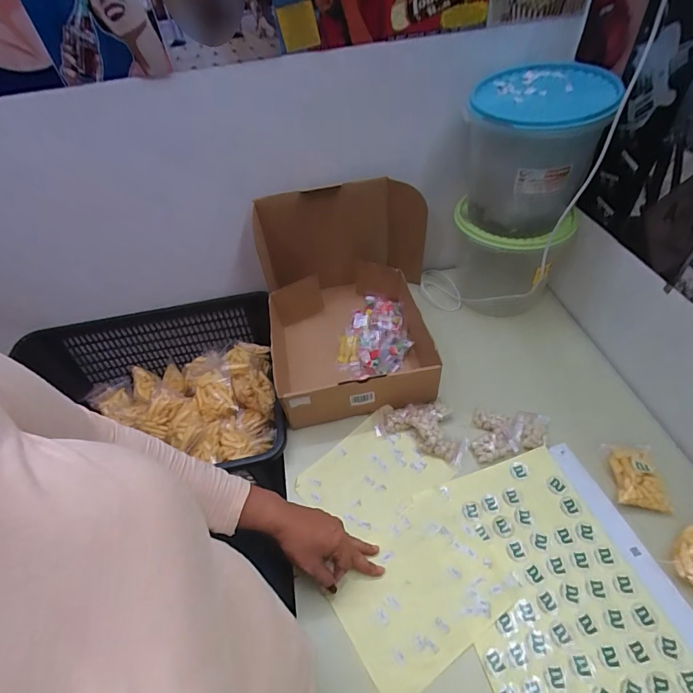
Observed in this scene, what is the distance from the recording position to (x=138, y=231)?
2.486 feet

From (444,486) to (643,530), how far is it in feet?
0.875

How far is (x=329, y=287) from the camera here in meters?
0.925

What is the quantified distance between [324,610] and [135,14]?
2.571 feet

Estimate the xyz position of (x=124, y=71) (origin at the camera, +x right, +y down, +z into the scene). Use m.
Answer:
(-0.307, -0.381, 0.550)

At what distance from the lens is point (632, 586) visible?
1.627 feet

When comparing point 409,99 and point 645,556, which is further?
point 409,99

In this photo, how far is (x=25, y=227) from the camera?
718 mm

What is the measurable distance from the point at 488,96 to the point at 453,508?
671mm

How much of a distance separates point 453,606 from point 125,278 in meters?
0.825

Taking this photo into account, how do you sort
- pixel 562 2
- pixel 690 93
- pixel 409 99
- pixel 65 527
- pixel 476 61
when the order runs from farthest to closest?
pixel 409 99 → pixel 476 61 → pixel 562 2 → pixel 690 93 → pixel 65 527

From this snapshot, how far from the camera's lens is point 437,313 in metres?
0.873

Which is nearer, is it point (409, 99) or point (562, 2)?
point (562, 2)

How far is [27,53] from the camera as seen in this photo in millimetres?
511

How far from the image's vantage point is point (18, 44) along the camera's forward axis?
0.502m

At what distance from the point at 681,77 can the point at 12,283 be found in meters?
1.129

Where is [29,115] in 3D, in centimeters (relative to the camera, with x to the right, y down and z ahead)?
(-45.9, -33.5, 57.8)

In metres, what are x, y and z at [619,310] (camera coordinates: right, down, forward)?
(0.541, -0.071, 0.790)

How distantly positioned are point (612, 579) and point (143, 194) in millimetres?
919

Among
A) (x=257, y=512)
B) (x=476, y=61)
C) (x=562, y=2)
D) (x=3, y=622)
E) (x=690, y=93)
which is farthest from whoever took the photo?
(x=476, y=61)

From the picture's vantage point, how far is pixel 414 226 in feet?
2.825

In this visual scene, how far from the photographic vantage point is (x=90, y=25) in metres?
0.495
